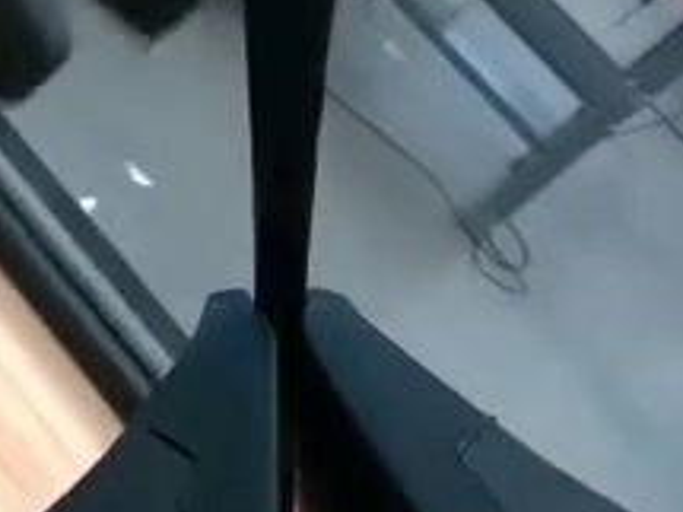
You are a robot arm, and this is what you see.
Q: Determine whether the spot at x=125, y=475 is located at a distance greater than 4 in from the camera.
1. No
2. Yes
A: 1
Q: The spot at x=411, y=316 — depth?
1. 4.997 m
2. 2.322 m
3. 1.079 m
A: 2
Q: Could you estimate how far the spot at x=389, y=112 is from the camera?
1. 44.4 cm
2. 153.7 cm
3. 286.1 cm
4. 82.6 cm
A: 3
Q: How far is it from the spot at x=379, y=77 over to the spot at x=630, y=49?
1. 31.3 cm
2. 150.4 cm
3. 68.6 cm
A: 3
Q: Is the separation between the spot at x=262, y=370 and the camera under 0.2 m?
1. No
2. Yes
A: 2
